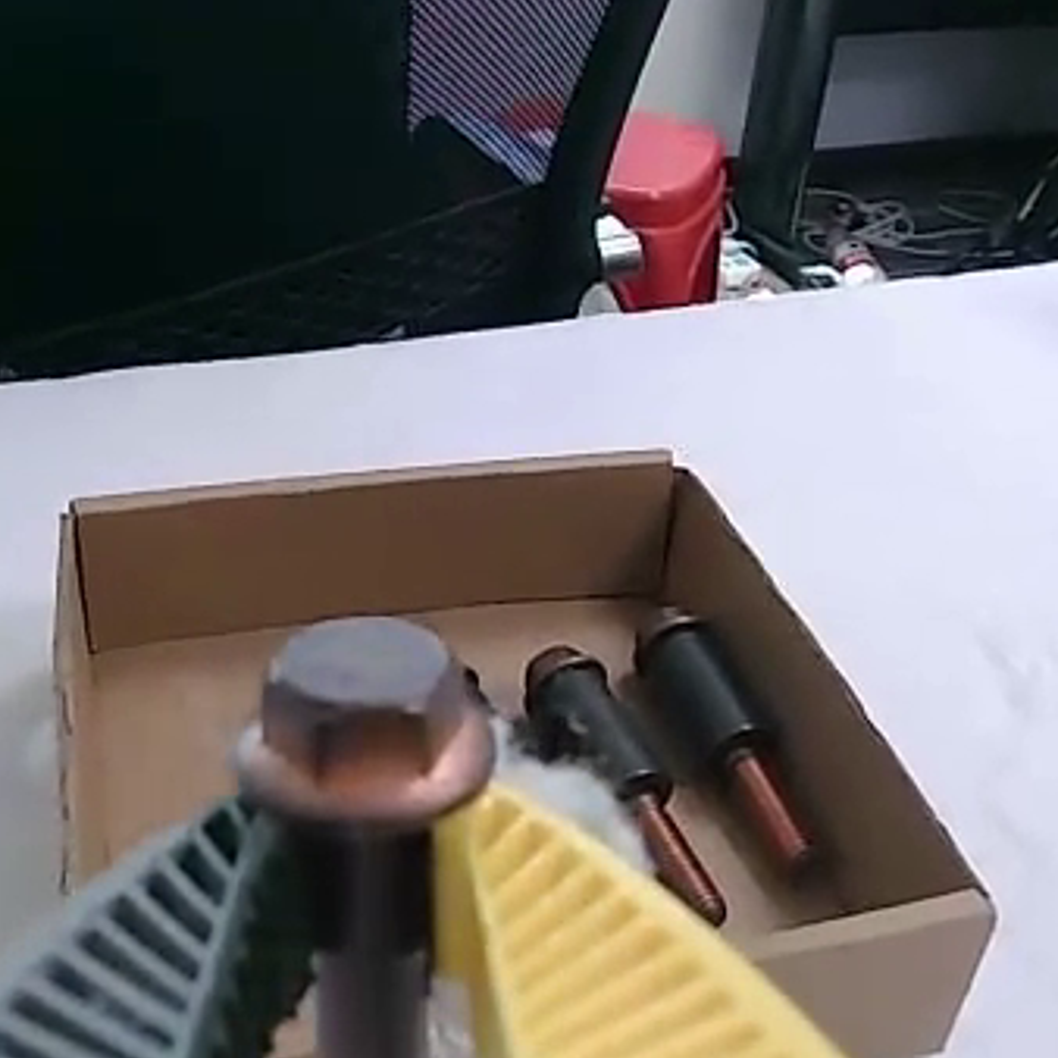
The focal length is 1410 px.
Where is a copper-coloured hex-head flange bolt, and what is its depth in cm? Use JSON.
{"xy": [696, 690], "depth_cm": 33.0}
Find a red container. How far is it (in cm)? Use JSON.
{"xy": [668, 173], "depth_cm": 132.3}
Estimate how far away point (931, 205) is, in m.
2.004
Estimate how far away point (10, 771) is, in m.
0.319
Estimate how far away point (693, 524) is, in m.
0.354
